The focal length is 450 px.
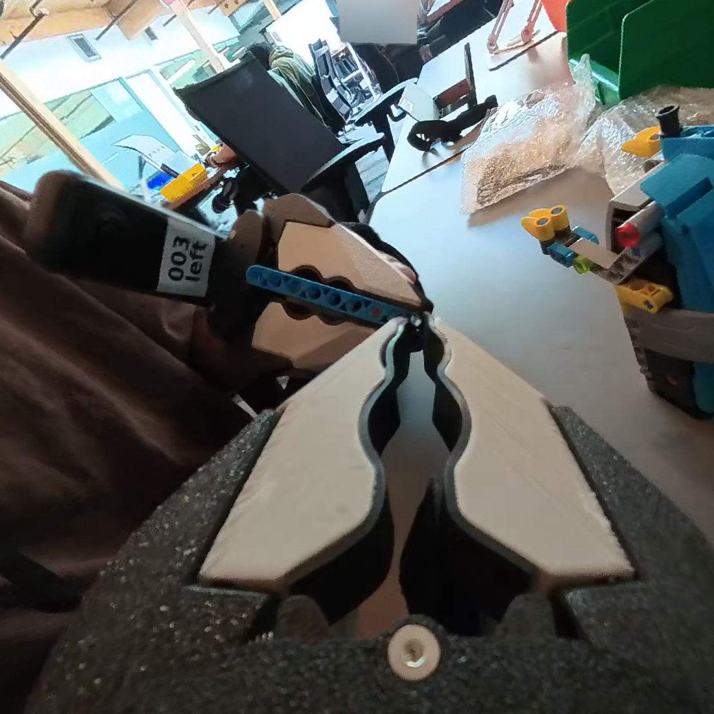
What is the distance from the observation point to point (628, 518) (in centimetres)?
6.5

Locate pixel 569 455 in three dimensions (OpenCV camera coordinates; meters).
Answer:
(0.040, 0.018, 0.077)

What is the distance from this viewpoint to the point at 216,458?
87mm

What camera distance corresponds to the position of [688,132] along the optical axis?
0.452 ft

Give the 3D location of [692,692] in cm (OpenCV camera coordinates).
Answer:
(3.9, 3.9, 4.5)

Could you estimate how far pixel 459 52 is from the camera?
140.3 cm

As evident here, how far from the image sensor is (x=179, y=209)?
3371 mm

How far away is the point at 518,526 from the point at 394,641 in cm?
2.6

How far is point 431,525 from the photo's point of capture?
223mm

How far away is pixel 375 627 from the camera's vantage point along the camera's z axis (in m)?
0.212

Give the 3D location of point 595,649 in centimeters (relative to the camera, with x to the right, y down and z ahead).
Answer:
(2.8, 3.4, 4.7)

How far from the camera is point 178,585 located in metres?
0.066

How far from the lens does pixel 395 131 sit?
2491 mm
